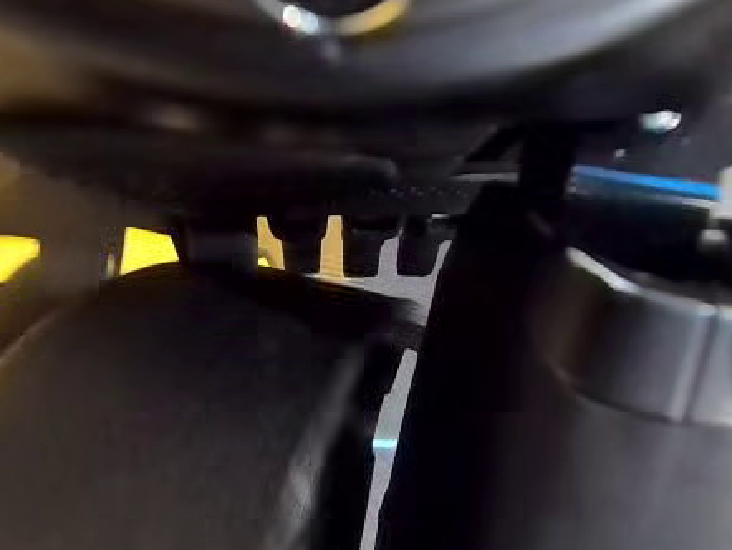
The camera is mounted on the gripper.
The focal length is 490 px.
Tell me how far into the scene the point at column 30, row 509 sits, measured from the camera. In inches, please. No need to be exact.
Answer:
2 inches
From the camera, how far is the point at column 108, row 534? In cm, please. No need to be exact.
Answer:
6 centimeters
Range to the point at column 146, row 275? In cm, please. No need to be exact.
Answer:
8 centimeters
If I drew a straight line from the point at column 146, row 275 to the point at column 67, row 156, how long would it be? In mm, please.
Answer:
24 millimeters
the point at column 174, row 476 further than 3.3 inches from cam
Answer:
No
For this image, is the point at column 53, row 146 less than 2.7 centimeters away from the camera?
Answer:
No
